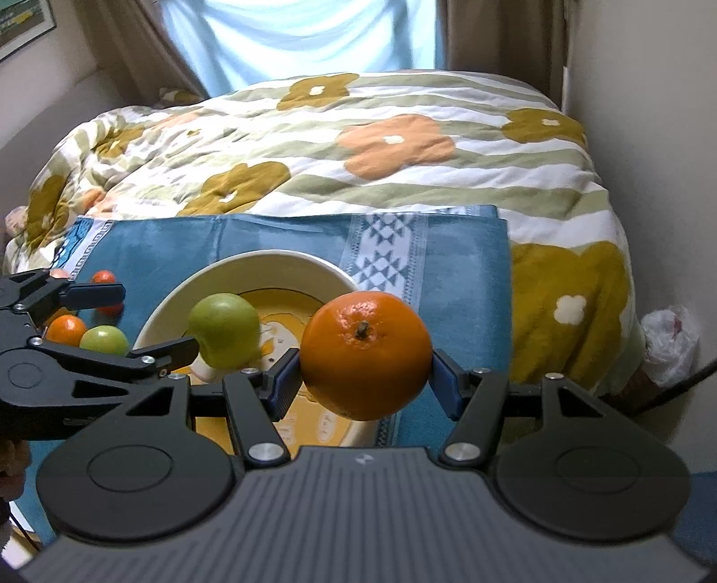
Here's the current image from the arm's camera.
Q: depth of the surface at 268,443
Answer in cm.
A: 6.1
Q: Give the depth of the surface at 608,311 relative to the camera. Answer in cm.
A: 39.1
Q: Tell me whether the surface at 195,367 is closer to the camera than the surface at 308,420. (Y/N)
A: N
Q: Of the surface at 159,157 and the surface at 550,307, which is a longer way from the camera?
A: surface at 159,157
